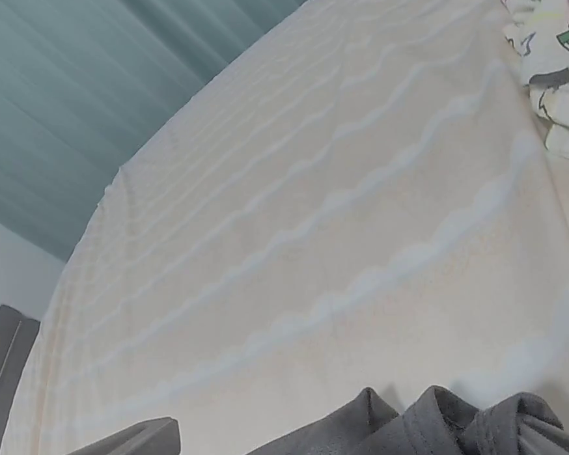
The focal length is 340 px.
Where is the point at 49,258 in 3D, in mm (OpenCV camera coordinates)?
(-1632, 184, 2093)

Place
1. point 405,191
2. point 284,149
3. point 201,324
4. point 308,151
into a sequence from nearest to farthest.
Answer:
1. point 405,191
2. point 201,324
3. point 308,151
4. point 284,149

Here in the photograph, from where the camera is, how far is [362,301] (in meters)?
0.176

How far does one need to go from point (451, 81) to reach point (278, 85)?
0.329m

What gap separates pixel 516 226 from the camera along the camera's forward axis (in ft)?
0.437

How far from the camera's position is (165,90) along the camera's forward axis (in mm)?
1402

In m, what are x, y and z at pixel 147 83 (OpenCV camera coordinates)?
(-0.598, -0.622, 1.373)

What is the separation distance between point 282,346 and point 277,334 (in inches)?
0.41

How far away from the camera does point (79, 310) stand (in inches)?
22.78

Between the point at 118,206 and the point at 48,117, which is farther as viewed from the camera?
the point at 48,117

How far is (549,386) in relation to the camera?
91 millimetres

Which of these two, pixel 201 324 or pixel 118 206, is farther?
pixel 118 206

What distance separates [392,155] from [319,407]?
0.168 meters

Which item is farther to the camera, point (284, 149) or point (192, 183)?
point (192, 183)

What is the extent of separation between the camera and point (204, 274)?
0.315m

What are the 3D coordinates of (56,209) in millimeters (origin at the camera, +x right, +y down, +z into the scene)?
(-1398, -125, 1884)

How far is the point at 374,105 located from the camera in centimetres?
28.1

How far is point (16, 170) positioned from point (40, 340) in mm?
1469

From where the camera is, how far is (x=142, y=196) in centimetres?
70.6

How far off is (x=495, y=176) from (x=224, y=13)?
1346mm

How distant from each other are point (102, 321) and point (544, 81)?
55.5 cm

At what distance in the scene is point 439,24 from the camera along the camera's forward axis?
289mm

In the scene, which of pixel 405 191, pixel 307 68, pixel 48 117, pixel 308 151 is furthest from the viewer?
pixel 48 117
